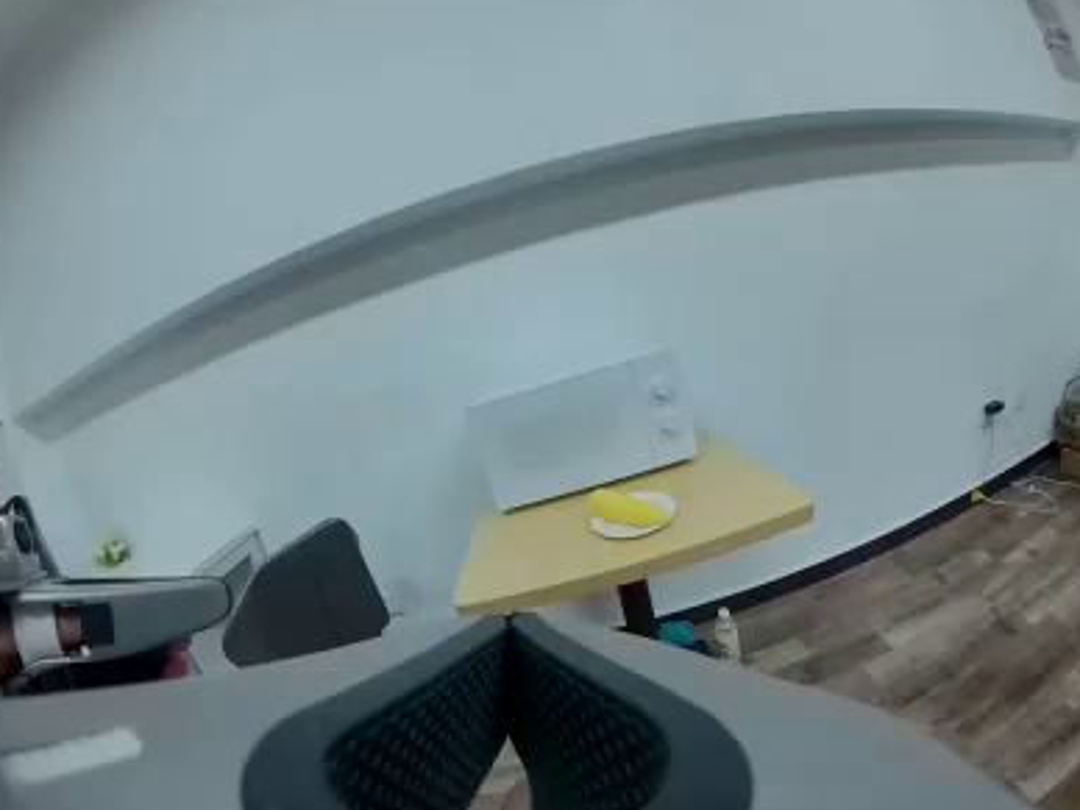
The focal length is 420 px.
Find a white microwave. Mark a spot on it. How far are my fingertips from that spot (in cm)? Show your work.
Where the fingertips would meet: pixel (487, 615), depth ≈ 10.7 cm
White microwave: pixel (566, 435), depth ≈ 87.4 cm
Ahead = object depth - fingertip depth = 87.4 - 10.7 = 76.7 cm
Right of the fingertips ≈ 11.7 cm
Down from the fingertips ≈ -1.6 cm
Straight-line distance = √(ahead² + right² + down²) = √(76.7² + 11.7² + (-1.6)²) = 77.6 cm
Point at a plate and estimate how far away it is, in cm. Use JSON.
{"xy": [605, 530], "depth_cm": 71.9}
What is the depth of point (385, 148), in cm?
94.5
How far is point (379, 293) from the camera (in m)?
1.17
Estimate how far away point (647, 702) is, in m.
0.06
